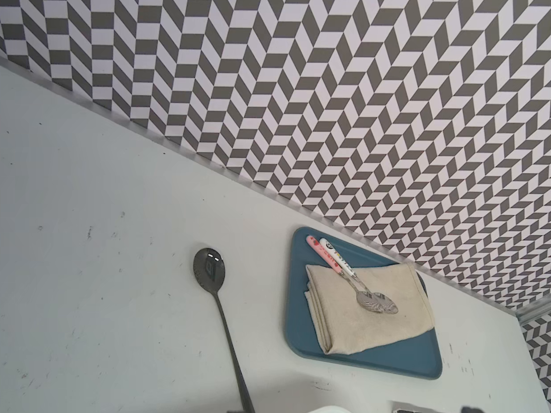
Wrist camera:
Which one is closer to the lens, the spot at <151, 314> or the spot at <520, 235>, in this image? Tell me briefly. The spot at <151, 314>, it seems.
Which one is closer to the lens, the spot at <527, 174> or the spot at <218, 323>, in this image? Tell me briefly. The spot at <218, 323>, it seems.
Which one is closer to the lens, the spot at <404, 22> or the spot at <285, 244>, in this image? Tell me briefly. The spot at <404, 22>, it seems.
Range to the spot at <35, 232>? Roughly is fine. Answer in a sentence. The depth is 382 mm.
